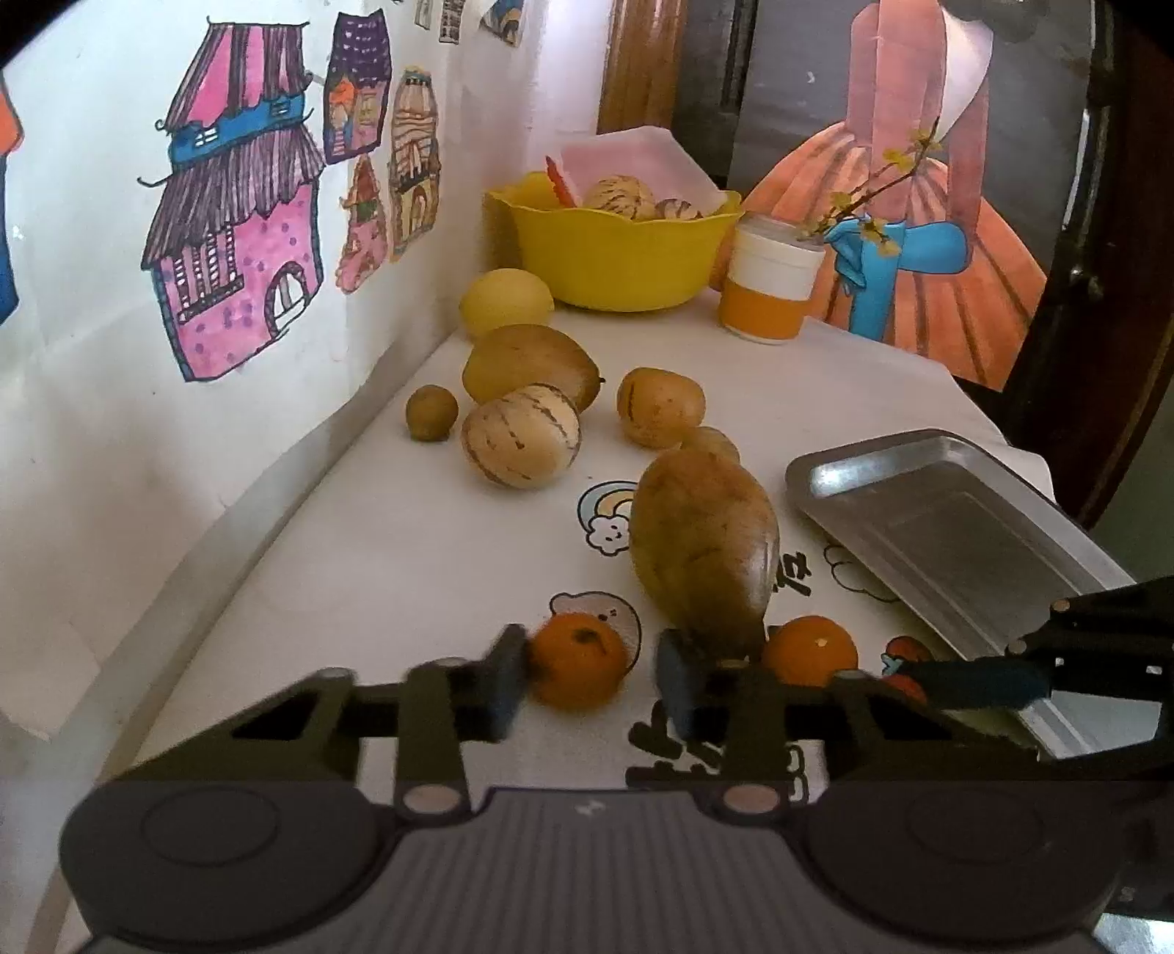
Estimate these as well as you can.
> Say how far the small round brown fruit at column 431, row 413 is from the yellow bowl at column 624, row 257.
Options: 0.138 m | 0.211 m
0.211 m
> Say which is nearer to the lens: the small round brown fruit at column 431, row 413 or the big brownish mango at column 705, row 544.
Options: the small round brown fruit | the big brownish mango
the big brownish mango
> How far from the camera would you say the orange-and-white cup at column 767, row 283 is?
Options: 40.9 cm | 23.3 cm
40.9 cm
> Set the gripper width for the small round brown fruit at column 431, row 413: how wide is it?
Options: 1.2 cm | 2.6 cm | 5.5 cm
2.6 cm
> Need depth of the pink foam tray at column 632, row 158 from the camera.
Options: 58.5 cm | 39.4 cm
39.4 cm
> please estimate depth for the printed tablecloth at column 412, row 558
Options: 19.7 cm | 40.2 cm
19.7 cm
